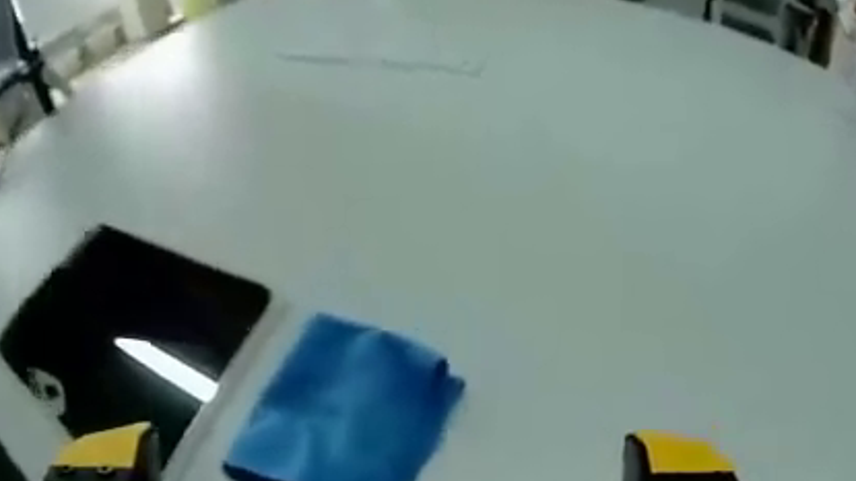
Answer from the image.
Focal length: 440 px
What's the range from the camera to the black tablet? 0.266 m.
